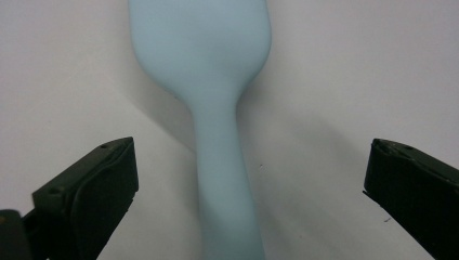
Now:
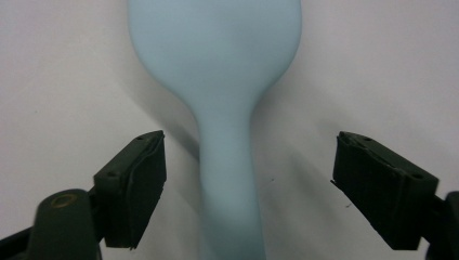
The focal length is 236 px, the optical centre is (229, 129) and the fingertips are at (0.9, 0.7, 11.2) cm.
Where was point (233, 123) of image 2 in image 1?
[221, 113]
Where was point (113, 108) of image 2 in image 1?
[118, 115]
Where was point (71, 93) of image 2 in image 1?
[81, 104]
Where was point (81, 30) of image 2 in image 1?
[88, 51]
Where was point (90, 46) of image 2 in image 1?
[96, 63]
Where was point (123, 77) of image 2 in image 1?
[126, 87]
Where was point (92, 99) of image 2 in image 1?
[99, 107]
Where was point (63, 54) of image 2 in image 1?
[72, 72]
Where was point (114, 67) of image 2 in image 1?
[117, 80]
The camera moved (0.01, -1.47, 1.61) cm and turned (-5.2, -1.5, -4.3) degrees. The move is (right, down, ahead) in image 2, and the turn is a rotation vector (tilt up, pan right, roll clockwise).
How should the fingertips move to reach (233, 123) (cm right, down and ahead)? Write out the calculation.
Same point in image 1: (221, 113)
Lens distortion: small
With the camera's turn undone = (221, 113) rotated by (5.2, 1.5, 4.3) degrees = (229, 91)
Shift in y = 91 − 123 = -32 px
Pixels from centre = 91 − 129 = -38 px
Depth = (focal length × move down − pixels from centre × move ahead) / shift = (236 × (-1.47) − (-38) × 1.61) / (-32) = (-346.92 − (-61.18)) / (-32) = -285.74 / (-32) = 8.9 cm
Right of the camera = (x − centre x) × depth / focal length = (233 − 229) × 8.9 / 236 = 0.2 cm
Down from the camera = (y − centre y) × depth / focal length = (123 − 129) × 8.9 / 236 = -0.2 cm
From the fingertips = (right, down, depth) − fingertips = (0.2, -0.2, 8.9) − (0.9, 0.7, 11.2) = (-0.7, -0.9, -2.3) cm
If I closed now, would that point be between the fingertips? maybe
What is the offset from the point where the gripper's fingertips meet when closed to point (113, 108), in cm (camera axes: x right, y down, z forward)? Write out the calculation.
Same point in image 1: (118, 115)
Lens distortion: small
With the camera's turn undone = (118, 115) rotated by (5.2, 1.5, 4.3) degrees = (126, 86)
Shift in y = 86 − 108 = -22 px
Pixels from centre = 86 − 129 = -43 px
Depth = (focal length × move down − pixels from centre × move ahead) / shift = (236 × (-1.47) − (-43) × 1.61) / (-22) = (-346.92 − (-69.23)) / (-22) = -277.69 / (-22) = 12.6 cm
Right of the camera = (x − centre x) × depth / focal length = (113 − 229) × 12.6 / 236 = -6.2 cm
Down from the camera = (y − centre y) × depth / focal length = (108 − 129) × 12.6 / 236 = -1.1 cm
From the fingertips = (right, down, depth) − fingertips = (-6.2, -1.1, 12.6) − (0.9, 0.7, 11.2) = (-7.1, -1.8, 1.4) cm
If I closed now, would that point be between the fingertips? no
